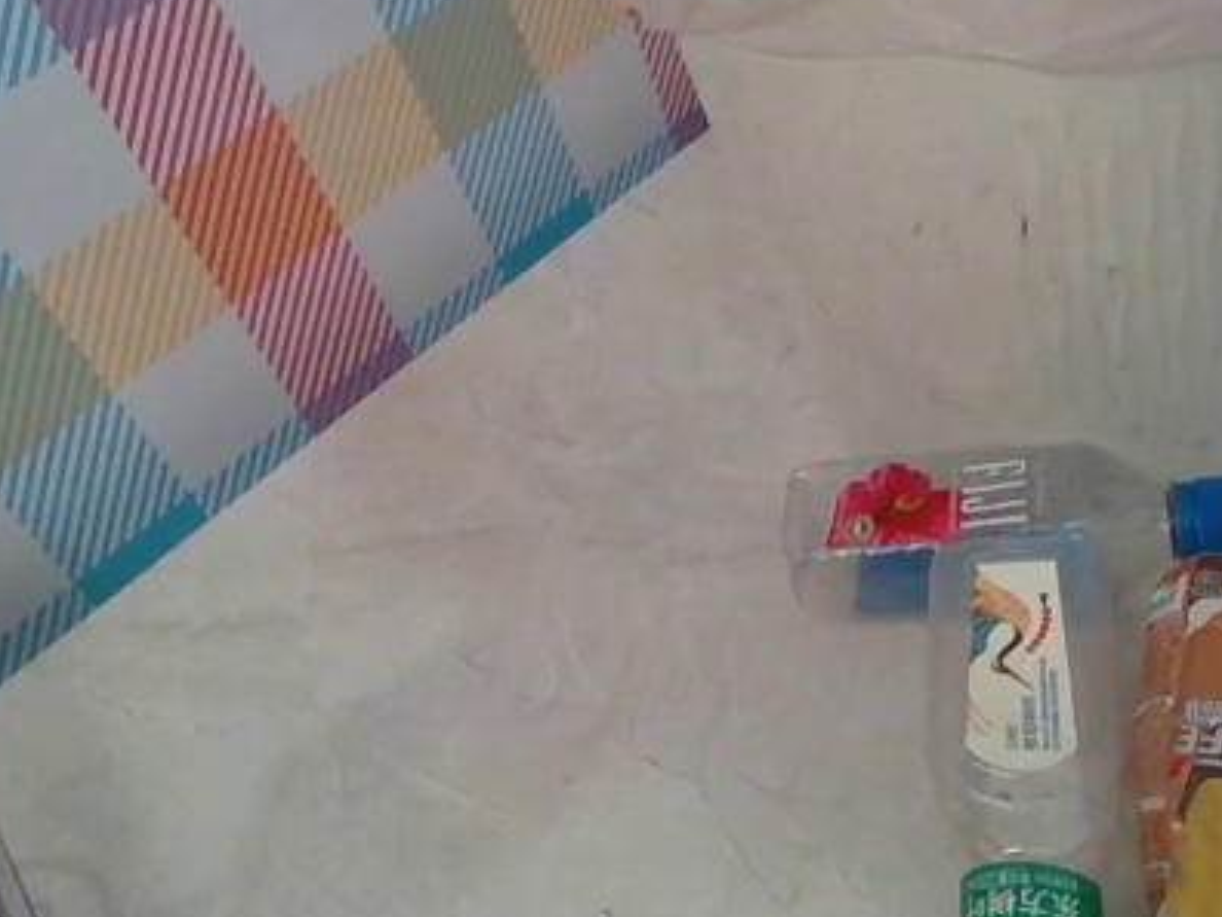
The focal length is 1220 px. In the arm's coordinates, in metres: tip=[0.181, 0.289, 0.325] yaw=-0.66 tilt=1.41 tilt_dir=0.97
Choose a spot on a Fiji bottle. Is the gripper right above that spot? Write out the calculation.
Fiji bottle: pixel (964, 504)
Spot straight below the gripper: below the picture
Error right in the picture ≈ 0.066 m
Error up in the picture ≈ 0.283 m
Picture right, in the arm's axes = (cos(yaw), sin(yaw)) = (cos(-0.66), sin(-0.66)) = (0.790, -0.613)
Picture up, in the arm's axes = (-sin(yaw), cos(yaw)) = (0.613, 0.790)
Move = error right * picture right + error up * picture up = 0.066 * (0.790, -0.613) + 0.283 * (0.613, 0.790) = (0.226, 0.183) m
Target = tip + move = (0.181, 0.289) + (0.226, 0.183) = (0.407, 0.472) m
Length of the move = sqrt(0.226^2 + 0.183^2) = 0.291 m
Lined up (within 0.02 m)? 0.291 >= 0.02, so no
